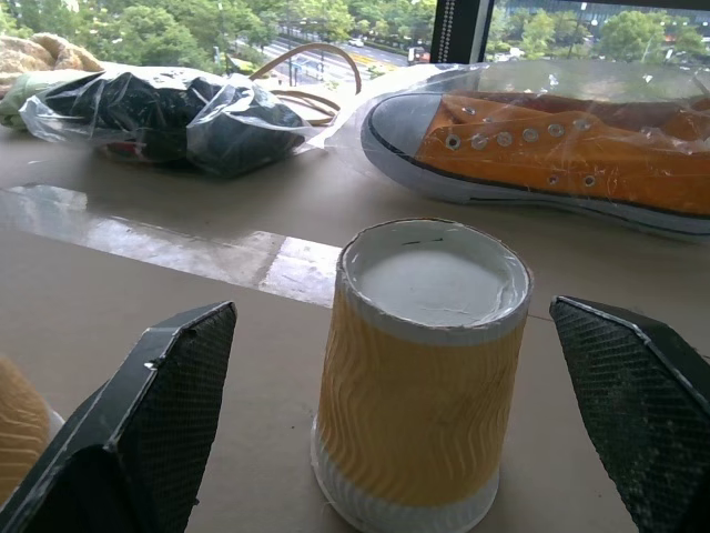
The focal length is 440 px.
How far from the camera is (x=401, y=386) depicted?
0.335ft

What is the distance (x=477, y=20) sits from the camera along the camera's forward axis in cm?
55.8

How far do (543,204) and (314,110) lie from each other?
0.921 feet

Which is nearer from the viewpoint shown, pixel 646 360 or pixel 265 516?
pixel 646 360

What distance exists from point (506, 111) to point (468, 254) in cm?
21.2

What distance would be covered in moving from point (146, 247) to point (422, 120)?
0.196m

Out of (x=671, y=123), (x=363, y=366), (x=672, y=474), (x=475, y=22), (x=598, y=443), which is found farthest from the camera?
(x=475, y=22)

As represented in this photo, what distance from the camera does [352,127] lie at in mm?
327

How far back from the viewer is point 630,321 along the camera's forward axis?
2.97 inches

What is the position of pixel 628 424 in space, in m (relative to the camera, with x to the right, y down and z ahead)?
(0.047, 0.027, 0.073)

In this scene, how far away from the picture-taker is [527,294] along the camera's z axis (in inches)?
4.16

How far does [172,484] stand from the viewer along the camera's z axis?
6.8 centimetres

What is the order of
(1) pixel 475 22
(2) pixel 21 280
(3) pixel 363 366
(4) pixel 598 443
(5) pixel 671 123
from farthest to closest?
(1) pixel 475 22 → (5) pixel 671 123 → (2) pixel 21 280 → (3) pixel 363 366 → (4) pixel 598 443

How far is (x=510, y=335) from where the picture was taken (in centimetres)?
10.4

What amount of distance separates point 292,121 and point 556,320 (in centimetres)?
29.4

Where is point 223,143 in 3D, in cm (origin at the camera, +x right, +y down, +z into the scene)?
(-9.1, -8.8, 31.0)

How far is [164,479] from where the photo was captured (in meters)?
0.066

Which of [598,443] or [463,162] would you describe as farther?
[463,162]

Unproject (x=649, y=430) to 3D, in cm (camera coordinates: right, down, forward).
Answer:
(4.7, 2.6, 6.8)

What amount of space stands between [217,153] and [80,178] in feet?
0.399

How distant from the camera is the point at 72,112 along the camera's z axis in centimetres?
30.5

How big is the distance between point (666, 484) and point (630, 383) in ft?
0.050

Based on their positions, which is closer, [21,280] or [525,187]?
[21,280]
